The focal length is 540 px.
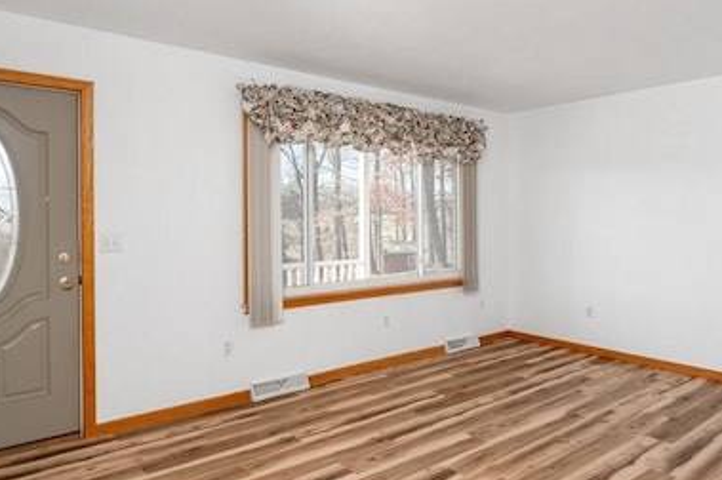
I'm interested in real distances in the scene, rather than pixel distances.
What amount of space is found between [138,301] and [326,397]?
1.54 meters

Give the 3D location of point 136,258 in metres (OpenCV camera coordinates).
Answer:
(-1.49, 0.12, 3.80)

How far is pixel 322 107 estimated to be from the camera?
14.6 feet

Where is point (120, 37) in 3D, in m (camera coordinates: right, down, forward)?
(-1.57, -1.35, 3.73)

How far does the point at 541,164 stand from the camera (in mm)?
5735

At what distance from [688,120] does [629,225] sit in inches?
42.6

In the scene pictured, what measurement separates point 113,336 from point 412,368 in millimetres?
2493

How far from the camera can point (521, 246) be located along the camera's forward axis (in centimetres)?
598

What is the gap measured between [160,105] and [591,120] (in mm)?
3991

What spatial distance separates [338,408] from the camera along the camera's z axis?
156 inches

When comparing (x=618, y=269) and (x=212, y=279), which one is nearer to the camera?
(x=212, y=279)

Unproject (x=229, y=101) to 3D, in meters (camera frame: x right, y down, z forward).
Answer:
(-0.97, -1.05, 4.16)

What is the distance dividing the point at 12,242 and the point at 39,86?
96cm

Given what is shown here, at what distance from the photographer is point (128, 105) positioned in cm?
376

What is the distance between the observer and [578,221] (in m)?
5.39

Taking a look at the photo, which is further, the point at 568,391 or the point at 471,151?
the point at 471,151

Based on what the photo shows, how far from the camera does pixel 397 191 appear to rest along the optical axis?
17.4 feet

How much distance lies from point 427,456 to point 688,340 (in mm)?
2906

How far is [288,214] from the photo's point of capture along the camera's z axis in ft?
14.9

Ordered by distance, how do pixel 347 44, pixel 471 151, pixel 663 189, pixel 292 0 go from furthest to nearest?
pixel 471 151 > pixel 663 189 > pixel 347 44 > pixel 292 0

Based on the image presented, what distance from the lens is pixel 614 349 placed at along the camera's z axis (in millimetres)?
5065

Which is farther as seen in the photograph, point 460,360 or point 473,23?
point 460,360

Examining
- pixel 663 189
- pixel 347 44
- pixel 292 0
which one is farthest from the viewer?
pixel 663 189
